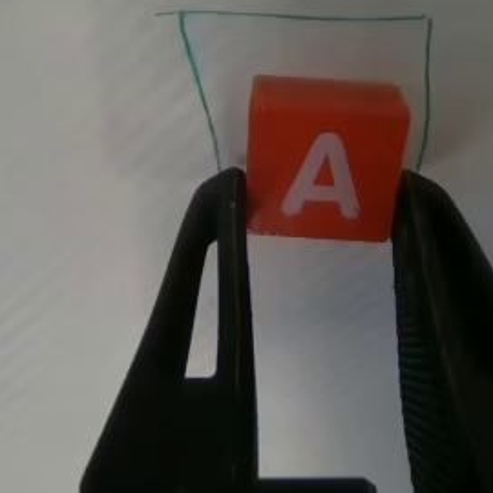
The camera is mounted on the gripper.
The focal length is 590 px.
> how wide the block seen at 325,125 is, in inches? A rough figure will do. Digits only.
1
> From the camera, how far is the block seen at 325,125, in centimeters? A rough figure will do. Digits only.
11
